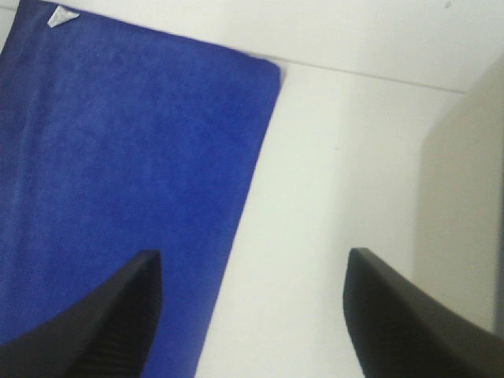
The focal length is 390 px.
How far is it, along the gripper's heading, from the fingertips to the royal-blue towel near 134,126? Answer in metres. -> In the pointing direction, the distance still to close between the jaws and the royal-blue towel near 134,126 is 0.304 metres.
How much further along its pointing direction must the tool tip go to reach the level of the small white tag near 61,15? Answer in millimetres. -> Only counting the approach direction, the small white tag near 61,15 is forward of the fingertip plane by 379 millimetres.
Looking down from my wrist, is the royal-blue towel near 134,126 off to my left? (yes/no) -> Yes.
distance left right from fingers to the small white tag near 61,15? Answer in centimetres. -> Laterally, the small white tag near 61,15 lies away from the gripper tips by 20.3 centimetres left.
